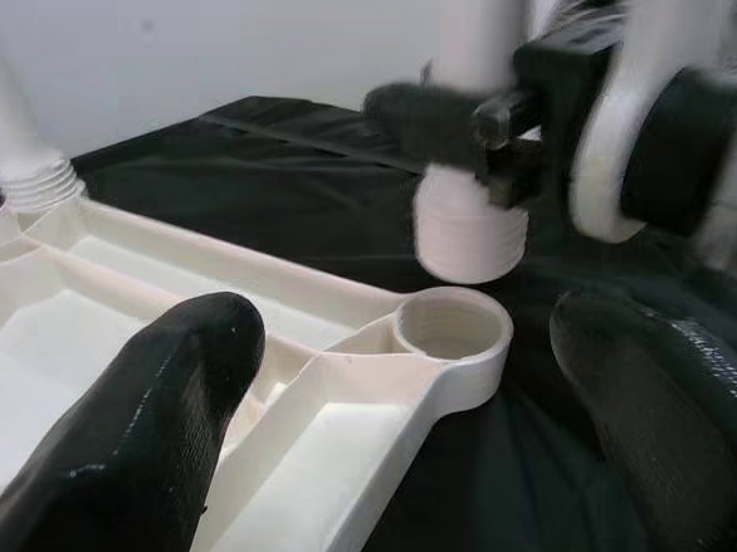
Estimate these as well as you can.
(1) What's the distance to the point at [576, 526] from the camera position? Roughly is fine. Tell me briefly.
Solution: Roughly 19 centimetres.
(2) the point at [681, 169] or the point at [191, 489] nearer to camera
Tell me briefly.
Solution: The closer one is the point at [191, 489].
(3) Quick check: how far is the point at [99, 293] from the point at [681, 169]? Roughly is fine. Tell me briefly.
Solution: That's roughly 32 centimetres.
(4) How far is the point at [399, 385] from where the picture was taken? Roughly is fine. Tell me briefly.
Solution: I'd say 22 centimetres.
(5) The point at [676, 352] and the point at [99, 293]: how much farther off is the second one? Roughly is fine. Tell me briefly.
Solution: 25 centimetres.
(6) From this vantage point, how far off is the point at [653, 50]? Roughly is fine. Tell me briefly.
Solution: About 12 centimetres from the camera.
